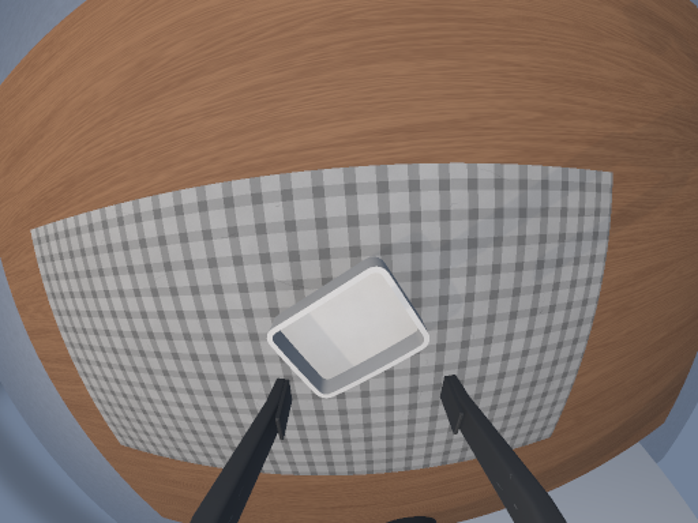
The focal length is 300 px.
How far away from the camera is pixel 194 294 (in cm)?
20.1

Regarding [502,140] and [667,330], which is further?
[667,330]

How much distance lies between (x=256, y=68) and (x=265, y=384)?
23.4cm

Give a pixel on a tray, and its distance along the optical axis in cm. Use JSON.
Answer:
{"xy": [349, 330], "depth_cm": 20.5}

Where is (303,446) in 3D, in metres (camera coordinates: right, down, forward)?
(-0.044, 0.177, 0.247)

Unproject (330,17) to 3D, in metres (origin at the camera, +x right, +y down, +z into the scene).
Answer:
(-0.012, -0.158, 0.148)

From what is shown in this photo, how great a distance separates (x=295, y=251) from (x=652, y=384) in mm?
521

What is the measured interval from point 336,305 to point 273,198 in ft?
0.268

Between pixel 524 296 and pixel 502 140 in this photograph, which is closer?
pixel 502 140

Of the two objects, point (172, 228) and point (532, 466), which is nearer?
point (172, 228)

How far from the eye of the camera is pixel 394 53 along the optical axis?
156 millimetres

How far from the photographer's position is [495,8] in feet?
0.463

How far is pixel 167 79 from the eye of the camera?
0.157m

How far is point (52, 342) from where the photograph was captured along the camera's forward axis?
0.225 m

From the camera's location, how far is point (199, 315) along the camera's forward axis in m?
0.206

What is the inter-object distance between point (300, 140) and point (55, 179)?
0.788ft

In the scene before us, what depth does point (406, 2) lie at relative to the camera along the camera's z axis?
0.144 metres

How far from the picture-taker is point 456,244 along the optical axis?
19.0 centimetres
